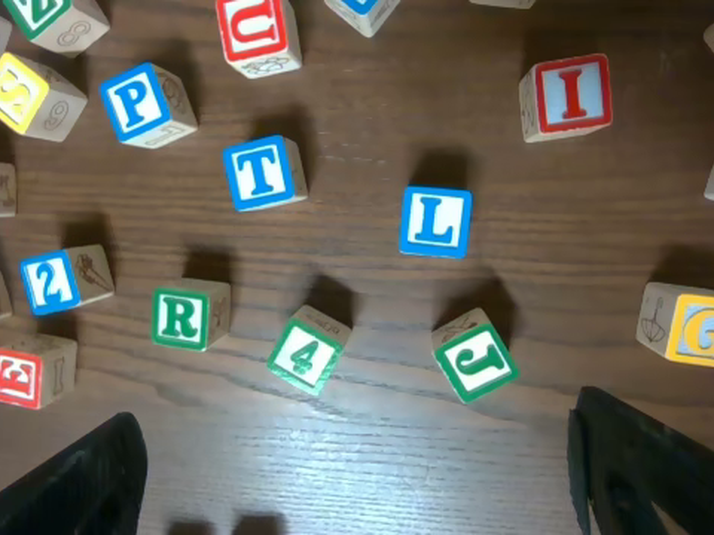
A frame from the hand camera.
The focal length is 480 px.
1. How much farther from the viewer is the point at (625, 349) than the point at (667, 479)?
Roughly 176 millimetres
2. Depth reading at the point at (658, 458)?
Roughly 70 millimetres
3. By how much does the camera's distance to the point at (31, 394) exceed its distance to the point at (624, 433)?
Roughly 176 millimetres
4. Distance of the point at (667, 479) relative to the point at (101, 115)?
Roughly 289 millimetres
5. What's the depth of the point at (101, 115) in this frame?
Roughly 260 millimetres
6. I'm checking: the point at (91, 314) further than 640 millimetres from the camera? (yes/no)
No
